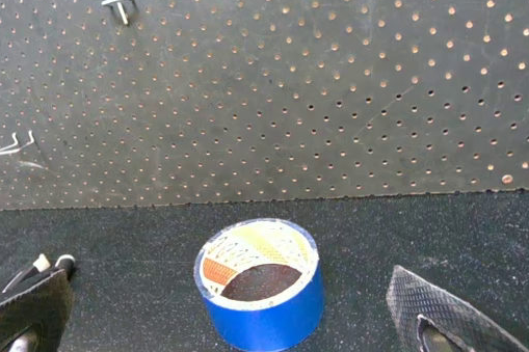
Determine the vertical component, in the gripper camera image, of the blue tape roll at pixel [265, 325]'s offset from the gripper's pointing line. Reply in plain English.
In the tool frame, the up-or-down offset from the tool line to the blue tape roll is 118 mm down.

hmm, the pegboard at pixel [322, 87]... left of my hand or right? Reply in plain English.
From the hand's current position, the pegboard is to the right.

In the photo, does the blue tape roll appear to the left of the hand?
No

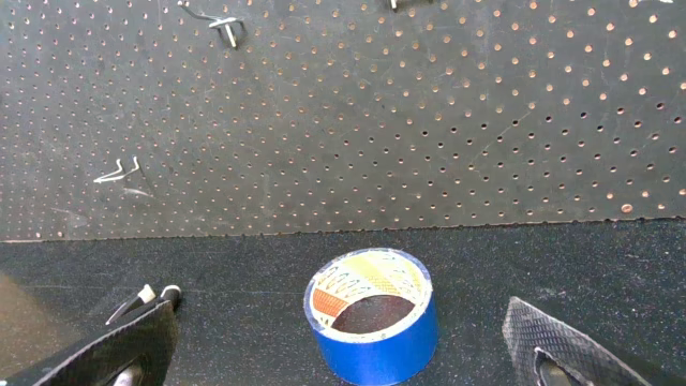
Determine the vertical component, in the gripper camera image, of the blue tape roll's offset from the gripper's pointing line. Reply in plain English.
In the tool frame, the up-or-down offset from the tool line to the blue tape roll is 118 mm down.

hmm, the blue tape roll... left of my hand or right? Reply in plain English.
From the hand's current position, the blue tape roll is to the right.

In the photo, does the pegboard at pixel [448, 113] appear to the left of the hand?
No

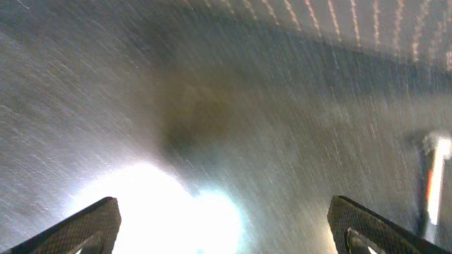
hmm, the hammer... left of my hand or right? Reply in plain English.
From the hand's current position, the hammer is to the right.

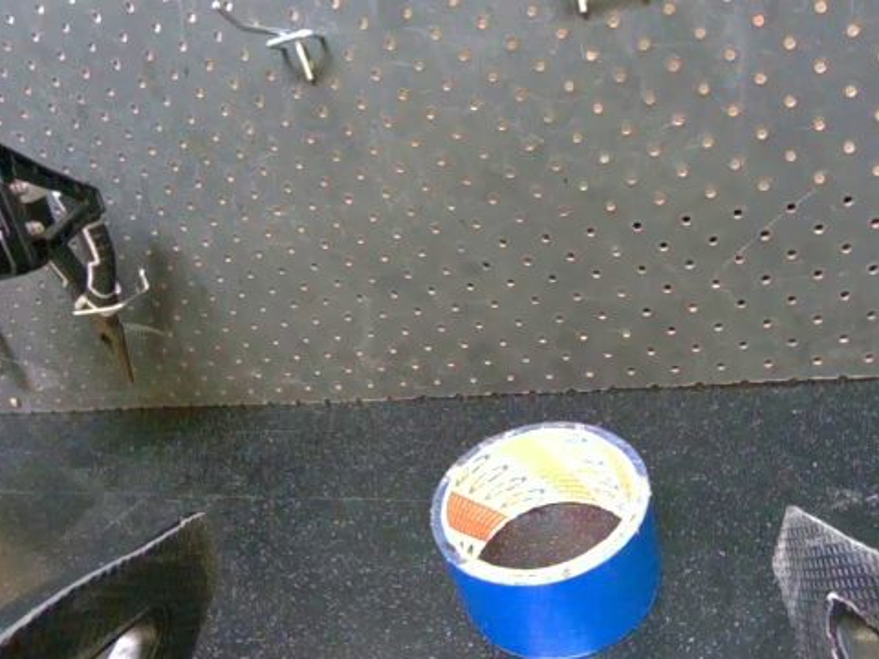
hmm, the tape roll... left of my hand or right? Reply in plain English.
From the hand's current position, the tape roll is to the right.

